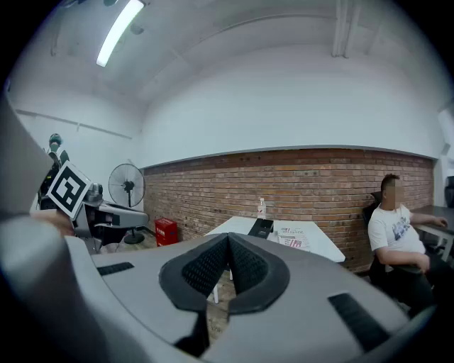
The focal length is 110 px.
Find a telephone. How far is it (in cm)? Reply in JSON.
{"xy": [260, 227], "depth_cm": 64.6}
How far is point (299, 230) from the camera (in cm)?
61.4
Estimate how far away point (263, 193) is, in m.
1.041
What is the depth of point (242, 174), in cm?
114.6
